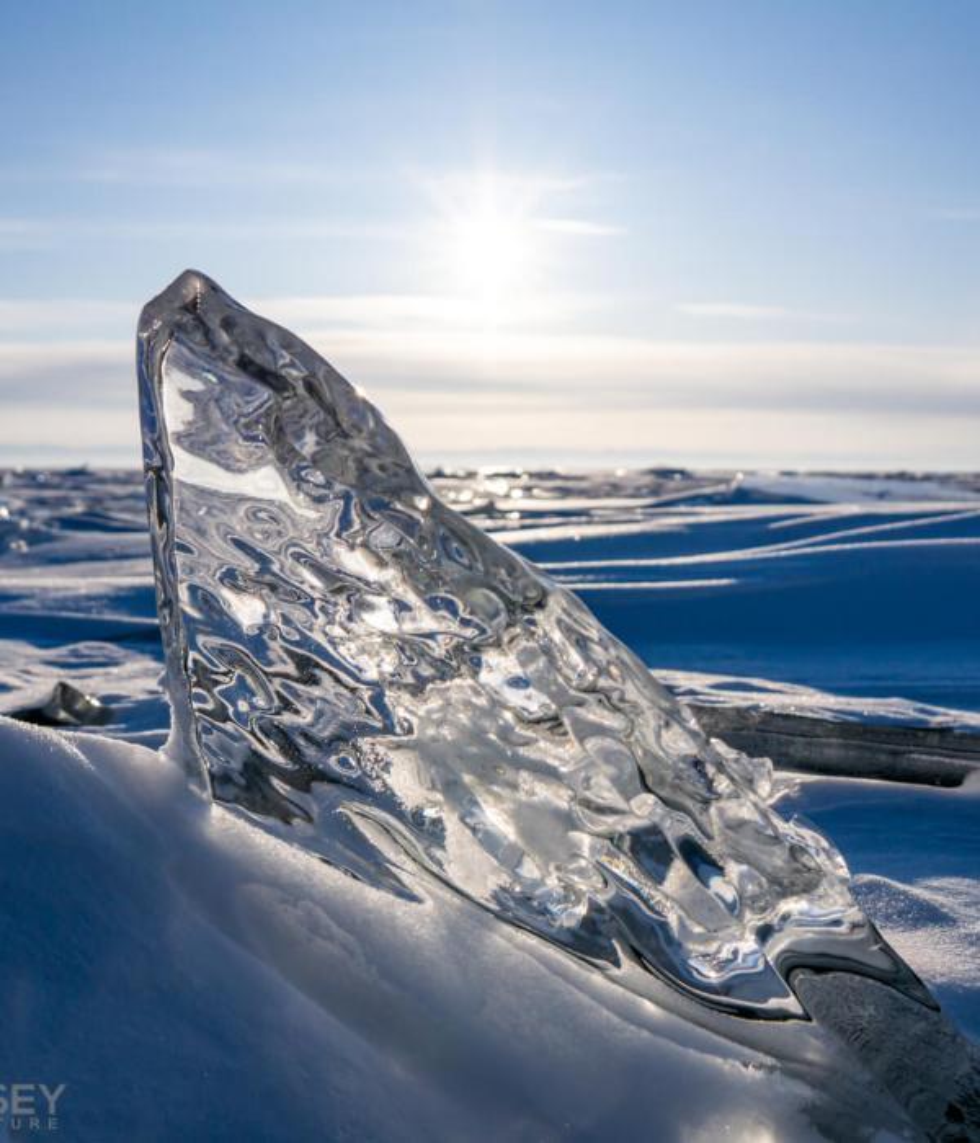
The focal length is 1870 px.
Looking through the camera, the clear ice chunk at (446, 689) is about 4 feet away.
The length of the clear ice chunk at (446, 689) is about 2 feet.
